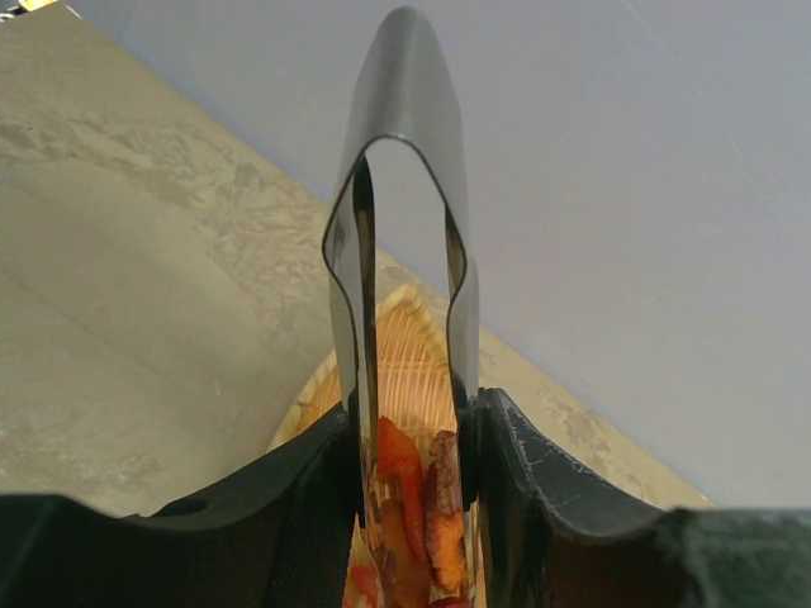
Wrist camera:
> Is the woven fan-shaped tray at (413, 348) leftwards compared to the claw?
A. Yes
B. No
A. Yes
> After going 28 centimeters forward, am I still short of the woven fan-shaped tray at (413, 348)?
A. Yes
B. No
B. No
